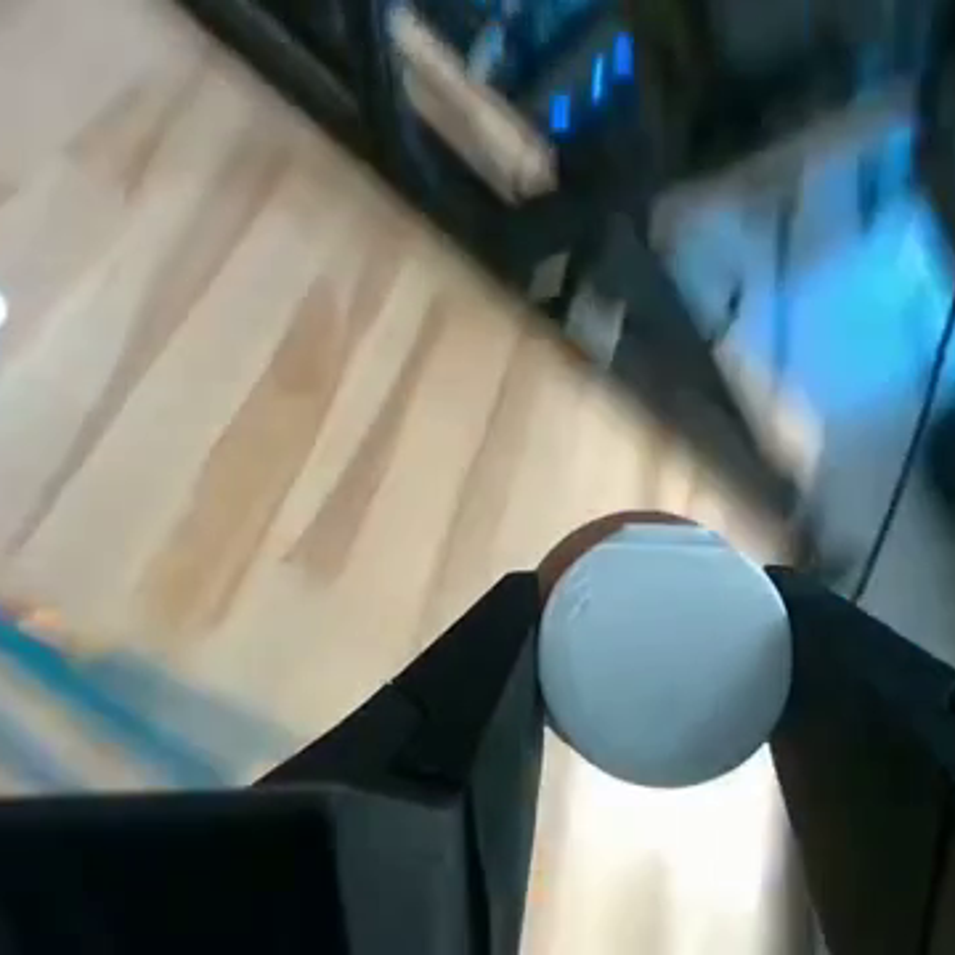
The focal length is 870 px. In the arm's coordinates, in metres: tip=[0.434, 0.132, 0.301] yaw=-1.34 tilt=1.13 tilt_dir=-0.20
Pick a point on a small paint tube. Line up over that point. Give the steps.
Small paint tube: at (661, 653)
Going straight down, the gripper lands at: (30, 893)
Gap right in the picture ≈ -0.011 m (measured in the arm's xy plane; from this camera angle, the point appears right of the landing spot)
Gap up in the picture ≈ -0.010 m (measured in the arm's xy plane; from this camera angle, the point appears above the landing spot)
Picture right, in the arm's axes = (cos(yaw), sin(yaw)) = (cos(-1.34), sin(-1.34)) = (0.229, -0.973)
Picture up, in the arm's axes = (-sin(yaw), cos(yaw)) = (0.973, 0.229)
Move = gap right × picture right + gap up × picture up = -0.011 × (0.229, -0.973) + (-0.010) × (0.973, 0.229) = (-0.012, 0.008) m
Goal = tip + move = (0.434, 0.132) + (-0.012, 0.008) = (0.422, 0.140) m
Length of the move = √((-0.012)² + 0.008²) = 0.014 m
Lined up before moving (within 0.02 m)? 0.014 < 0.02, so yes
